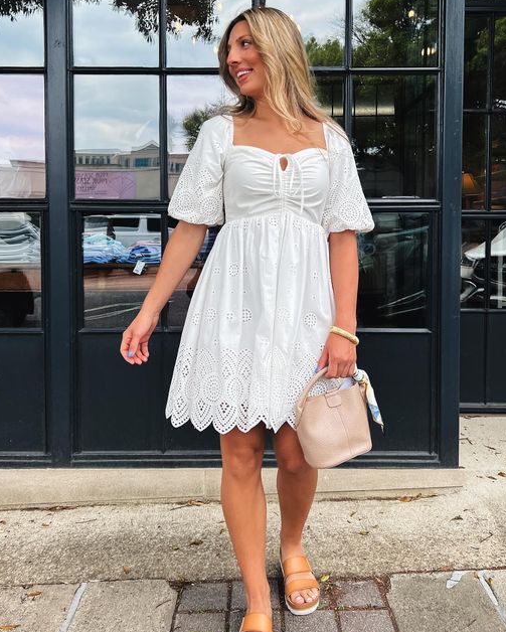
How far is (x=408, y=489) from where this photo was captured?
332cm

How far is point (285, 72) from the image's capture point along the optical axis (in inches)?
83.4

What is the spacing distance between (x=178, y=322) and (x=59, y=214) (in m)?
0.77

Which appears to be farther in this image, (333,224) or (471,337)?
(471,337)

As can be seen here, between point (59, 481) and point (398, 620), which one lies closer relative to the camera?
point (398, 620)

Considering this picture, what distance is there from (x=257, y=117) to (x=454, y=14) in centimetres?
155

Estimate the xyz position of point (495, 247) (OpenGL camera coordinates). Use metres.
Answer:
(1.71, 0.49, -4.76)

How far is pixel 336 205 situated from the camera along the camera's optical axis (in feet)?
7.24

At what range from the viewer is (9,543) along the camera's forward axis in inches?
117

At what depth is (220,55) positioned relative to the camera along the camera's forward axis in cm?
225

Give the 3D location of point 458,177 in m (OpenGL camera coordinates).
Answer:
(0.98, 0.66, -3.22)

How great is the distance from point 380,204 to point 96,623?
7.20 ft

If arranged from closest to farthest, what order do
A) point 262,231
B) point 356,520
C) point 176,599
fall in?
point 262,231, point 176,599, point 356,520

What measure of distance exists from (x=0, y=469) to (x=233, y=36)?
234cm

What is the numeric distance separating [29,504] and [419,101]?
8.98 feet

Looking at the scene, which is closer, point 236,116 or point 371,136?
point 236,116

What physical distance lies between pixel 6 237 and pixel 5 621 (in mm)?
1796

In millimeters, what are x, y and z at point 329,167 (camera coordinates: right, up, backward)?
(249, 483, -2195)

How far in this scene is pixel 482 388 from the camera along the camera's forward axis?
4.66 meters

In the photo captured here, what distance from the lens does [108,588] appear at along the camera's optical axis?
101 inches

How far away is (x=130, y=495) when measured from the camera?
3.32 metres

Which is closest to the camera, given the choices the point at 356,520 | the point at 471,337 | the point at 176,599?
the point at 176,599

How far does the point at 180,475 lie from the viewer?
10.9 feet
